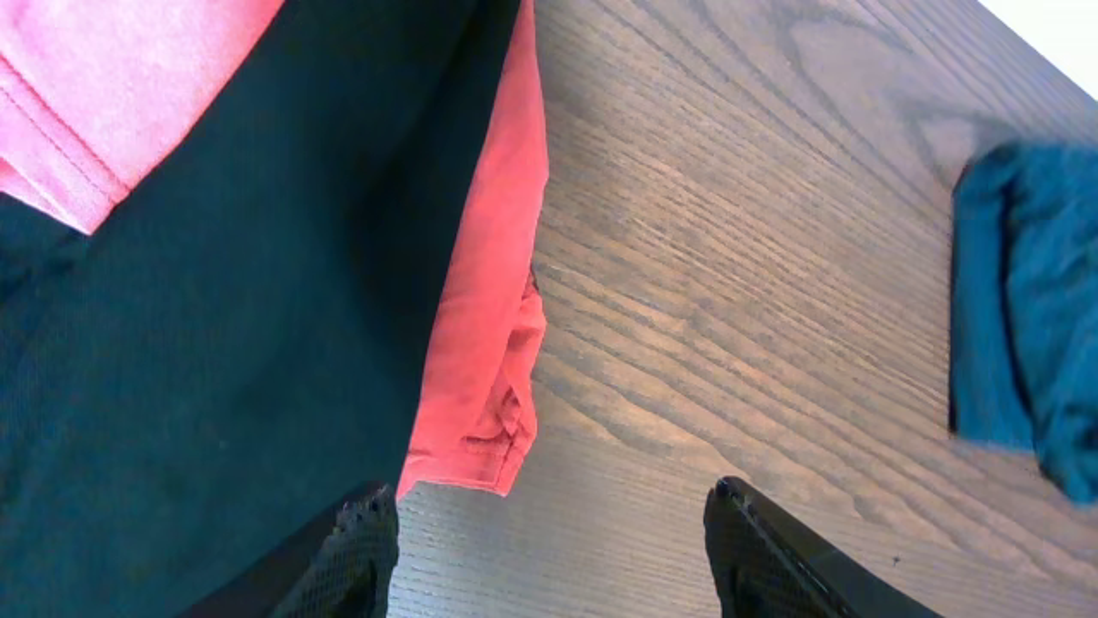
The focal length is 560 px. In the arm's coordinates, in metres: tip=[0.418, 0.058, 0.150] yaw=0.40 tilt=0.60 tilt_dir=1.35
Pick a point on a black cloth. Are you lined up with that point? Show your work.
Black cloth: pixel (1023, 368)
Where the gripper would land if it went straight down: (421, 400)
Error right in the picture ~ 0.395 m
Error up in the picture ~ 0.003 m
Picture right, in the arm's axes = (cos(yaw), sin(yaw)) = (cos(0.40), sin(0.40)) = (0.921, 0.389)
Picture up, in the arm's axes = (-sin(yaw), cos(yaw)) = (-0.389, 0.921)
Move = error right * picture right + error up * picture up = 0.395 * (0.921, 0.389) + 0.003 * (-0.389, 0.921) = (0.363, 0.156) m
Target = tip + move = (0.418, 0.058) + (0.363, 0.156) = (0.781, 0.214) m
Distance to move = sqrt(0.363**2 + 0.156**2) = 0.395 m
Lined up (within 0.02 m)? 0.395 >= 0.02, so no
